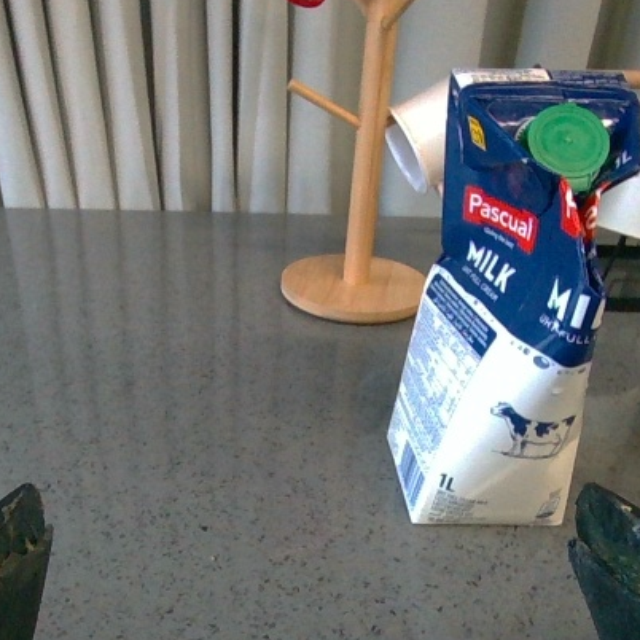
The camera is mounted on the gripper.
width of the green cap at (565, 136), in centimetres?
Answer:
3.0 centimetres
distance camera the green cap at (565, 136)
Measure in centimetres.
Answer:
22.9 centimetres
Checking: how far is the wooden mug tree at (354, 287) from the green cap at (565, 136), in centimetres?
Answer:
31.1 centimetres
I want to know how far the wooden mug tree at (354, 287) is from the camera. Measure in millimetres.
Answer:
538 millimetres
